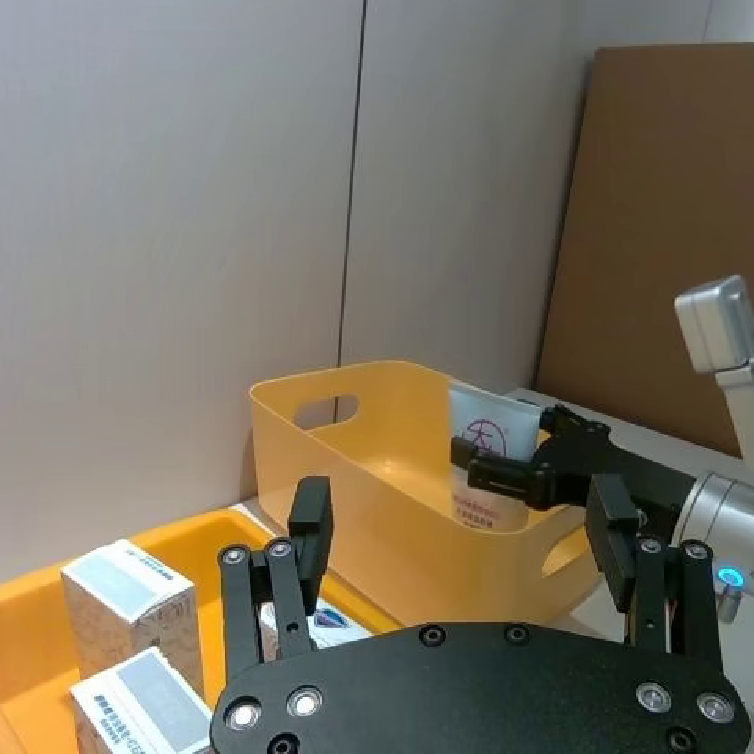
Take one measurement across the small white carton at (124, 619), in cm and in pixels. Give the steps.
Real size ~ 6.7 cm
Edges: (72, 624), (197, 614)
Apparent size = sqrt((197 - 72)**2 + (624 - 614)**2) = 125 px
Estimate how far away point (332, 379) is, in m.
0.617
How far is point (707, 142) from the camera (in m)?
0.771
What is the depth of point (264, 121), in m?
0.488
